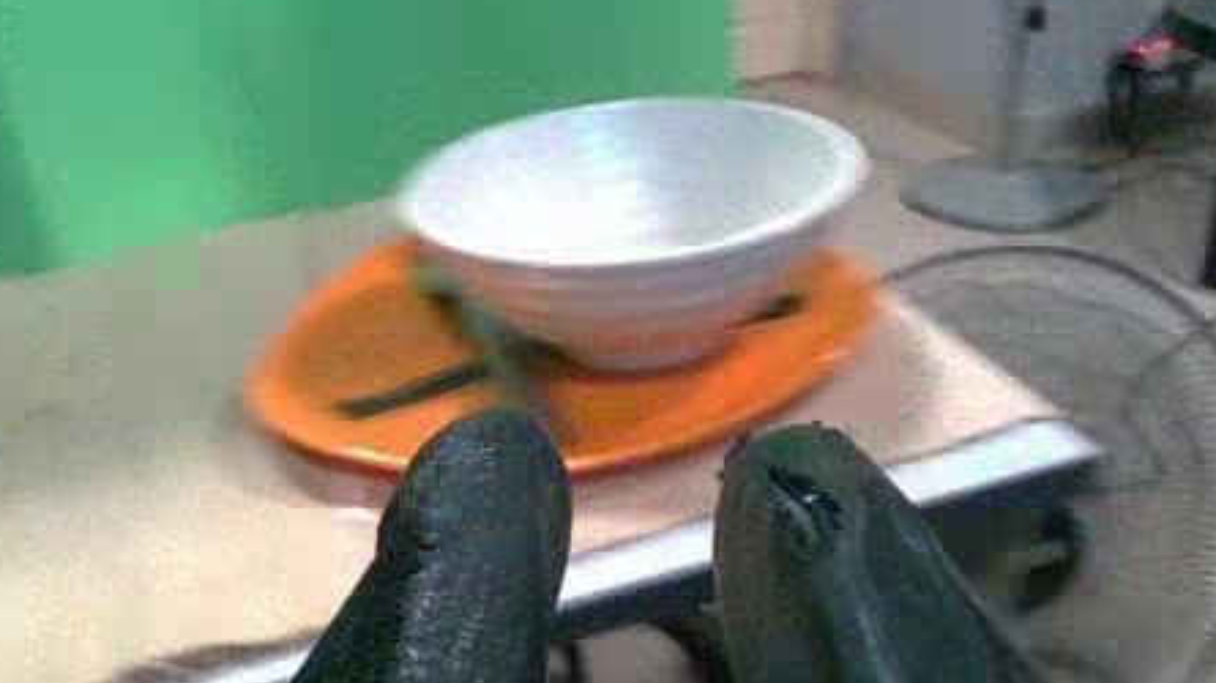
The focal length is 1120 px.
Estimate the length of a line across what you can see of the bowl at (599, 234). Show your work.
Physical size ≈ 13.1 cm
Opposite edges: (416, 234), (826, 234)
Apparent size = 826 - 416 = 410 px
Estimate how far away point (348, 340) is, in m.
0.44
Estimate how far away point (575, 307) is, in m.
0.34
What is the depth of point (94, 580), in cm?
34.1
